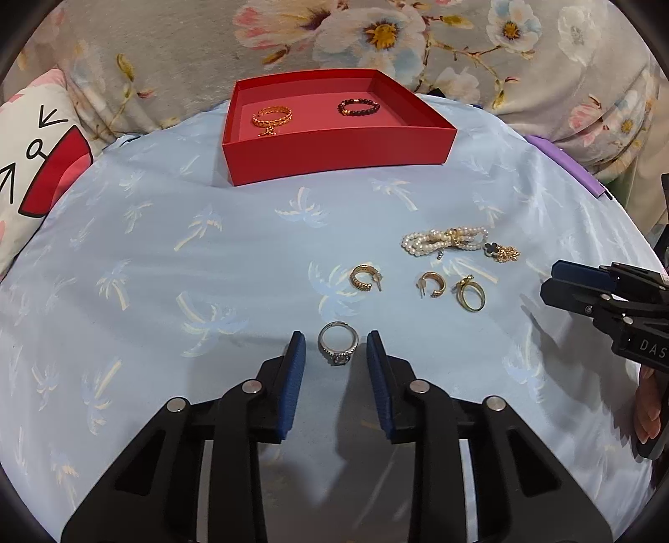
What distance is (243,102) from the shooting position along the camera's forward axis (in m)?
0.339

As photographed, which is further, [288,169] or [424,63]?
[424,63]

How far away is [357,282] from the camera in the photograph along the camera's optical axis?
15.3 centimetres

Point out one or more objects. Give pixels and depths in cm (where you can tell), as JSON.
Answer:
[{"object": "silver ring", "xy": [338, 342]}, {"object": "red box", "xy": [334, 156], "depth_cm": 23.0}]

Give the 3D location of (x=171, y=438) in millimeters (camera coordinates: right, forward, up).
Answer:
(-45, 49, -46)

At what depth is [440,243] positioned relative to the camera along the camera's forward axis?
17.4 cm

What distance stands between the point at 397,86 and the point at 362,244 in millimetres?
296

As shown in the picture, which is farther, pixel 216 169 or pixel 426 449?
pixel 216 169

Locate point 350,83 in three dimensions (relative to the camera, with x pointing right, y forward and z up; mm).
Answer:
(27, 360, 326)

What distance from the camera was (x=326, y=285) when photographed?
15.5 cm

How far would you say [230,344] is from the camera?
0.126 m

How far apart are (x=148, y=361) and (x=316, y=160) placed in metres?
0.214

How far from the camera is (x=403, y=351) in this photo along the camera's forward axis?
12.8 centimetres

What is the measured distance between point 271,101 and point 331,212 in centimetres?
29.3

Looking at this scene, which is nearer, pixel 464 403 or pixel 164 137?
pixel 464 403

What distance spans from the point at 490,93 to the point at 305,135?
0.551m

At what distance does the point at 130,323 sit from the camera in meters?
0.126

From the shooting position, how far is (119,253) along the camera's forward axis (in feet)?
0.542
